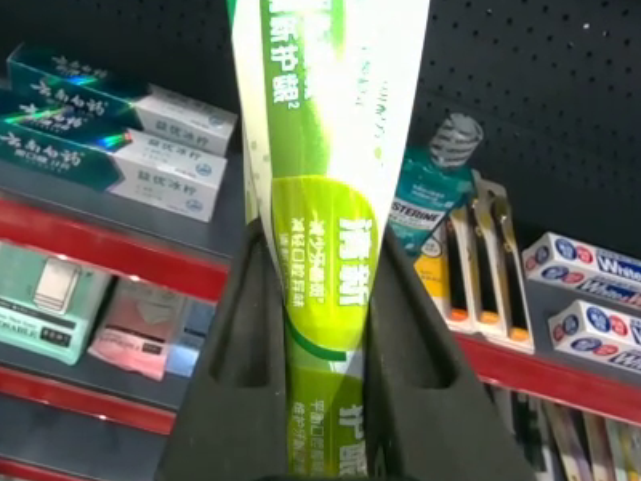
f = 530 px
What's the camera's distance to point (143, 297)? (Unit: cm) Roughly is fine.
It's roughly 83 cm from the lens.
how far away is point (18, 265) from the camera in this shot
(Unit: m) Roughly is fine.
The camera is 0.74 m from point (18, 265).
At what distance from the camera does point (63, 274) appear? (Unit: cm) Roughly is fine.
The camera is 75 cm from point (63, 274).
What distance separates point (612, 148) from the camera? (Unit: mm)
Close to 729 mm.
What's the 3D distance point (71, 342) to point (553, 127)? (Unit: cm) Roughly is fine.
About 73 cm apart.
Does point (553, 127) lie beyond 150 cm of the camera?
no
